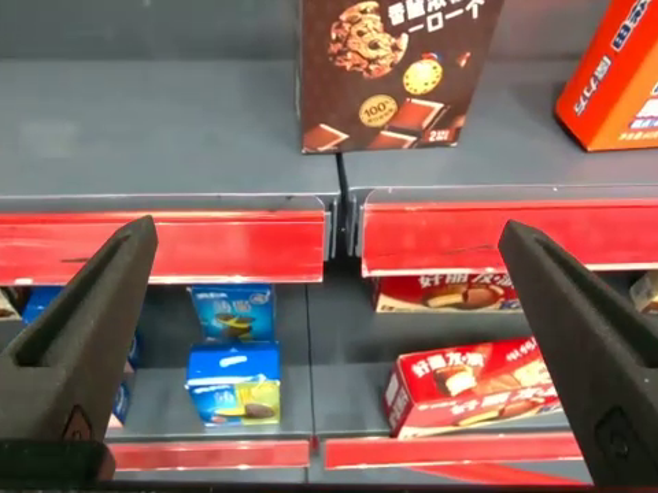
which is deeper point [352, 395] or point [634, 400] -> Point [352, 395].
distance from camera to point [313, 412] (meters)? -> I'd estimate 0.57 m.
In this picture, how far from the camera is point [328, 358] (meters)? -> Estimated at 0.61 m.
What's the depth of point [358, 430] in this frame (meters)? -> That's 0.56 m.
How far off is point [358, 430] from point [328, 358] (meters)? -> Around 0.10 m, point to point.
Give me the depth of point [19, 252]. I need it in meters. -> Estimated at 0.23 m.
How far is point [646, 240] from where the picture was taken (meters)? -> About 0.26 m.
